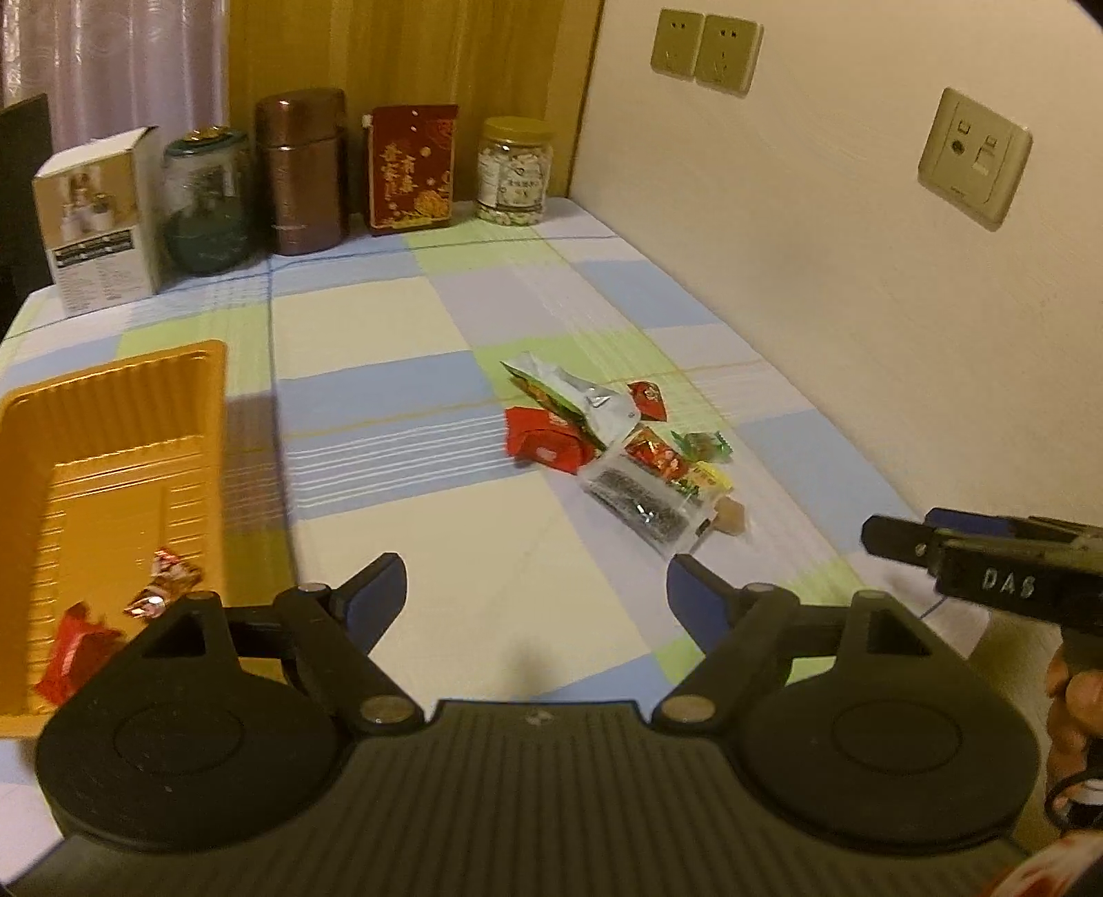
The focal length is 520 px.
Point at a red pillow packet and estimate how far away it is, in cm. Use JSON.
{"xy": [538, 434], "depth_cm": 34.8}
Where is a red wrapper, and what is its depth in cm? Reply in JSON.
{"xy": [645, 394], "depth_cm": 40.6}
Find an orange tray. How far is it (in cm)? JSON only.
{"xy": [109, 452], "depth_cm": 29.9}
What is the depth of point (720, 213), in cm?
51.5
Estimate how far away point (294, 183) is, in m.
0.491
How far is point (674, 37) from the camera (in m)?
0.469
